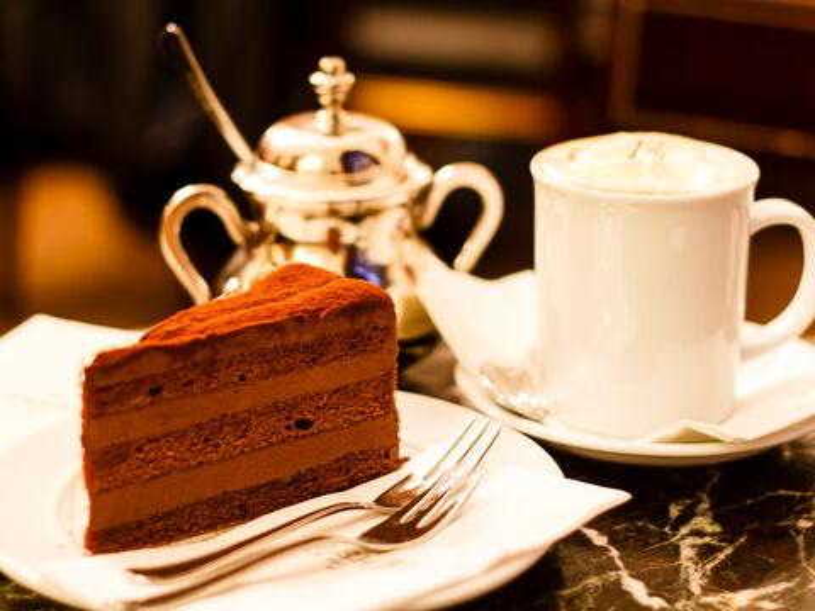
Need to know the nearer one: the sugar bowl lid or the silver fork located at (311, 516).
the silver fork
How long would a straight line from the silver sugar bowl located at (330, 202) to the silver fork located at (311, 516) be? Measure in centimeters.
18 centimeters
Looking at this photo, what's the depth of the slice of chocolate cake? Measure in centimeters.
73 centimeters
